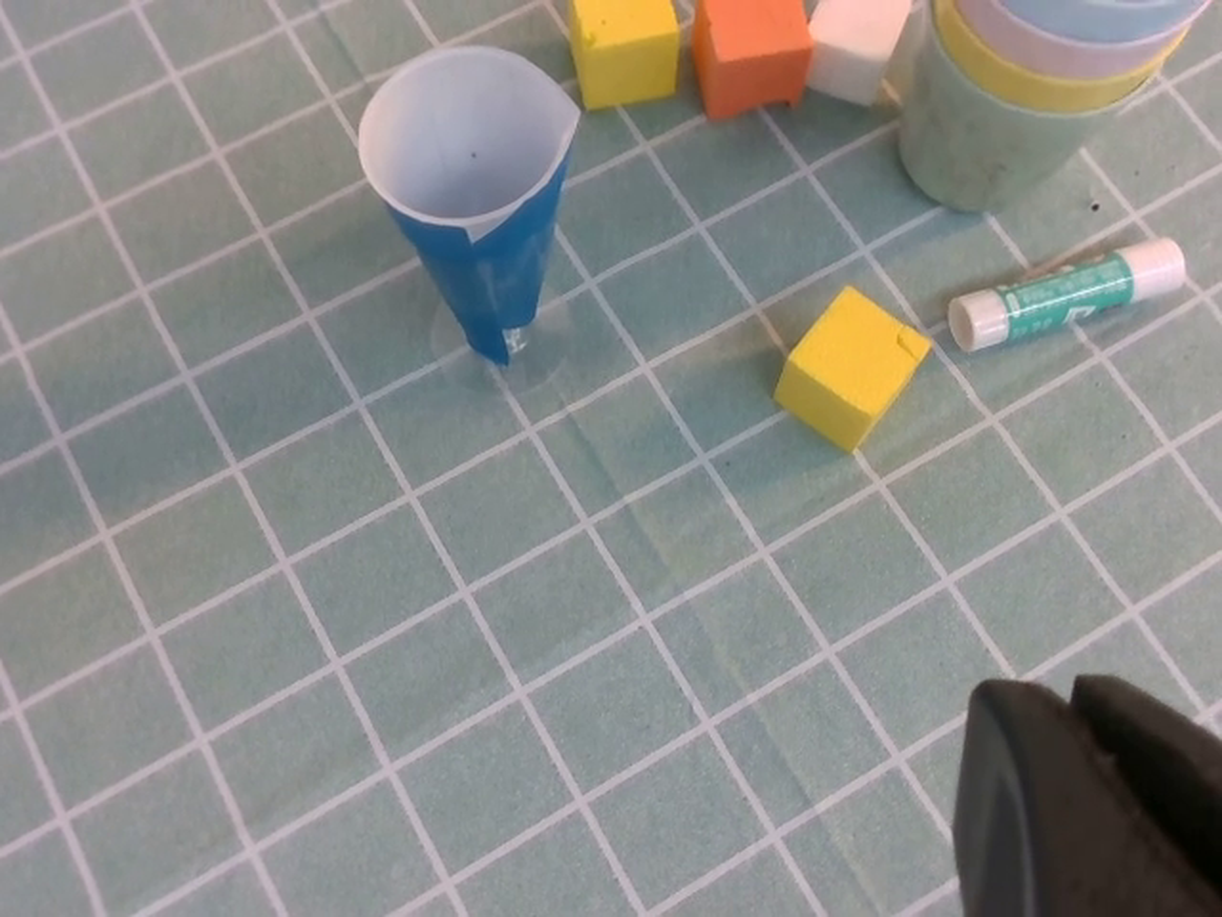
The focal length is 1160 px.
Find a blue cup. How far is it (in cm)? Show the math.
Pixel: (468, 132)
Opposite edges: (366, 178), (555, 218)
Span in the image = √((555 − 366)² + (218 − 178)²) = 193 px
True span ≈ 5.4 cm
Distance = focal length × true span / span in the image = 1160 × 5.4 / 193 = 32.5 cm
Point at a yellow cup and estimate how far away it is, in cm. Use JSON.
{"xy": [1007, 81], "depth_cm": 36.4}
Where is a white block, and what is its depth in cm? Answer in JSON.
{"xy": [854, 33], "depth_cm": 43.2}
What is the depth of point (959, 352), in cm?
42.1
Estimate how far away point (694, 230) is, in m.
0.44
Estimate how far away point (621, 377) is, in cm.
41.9
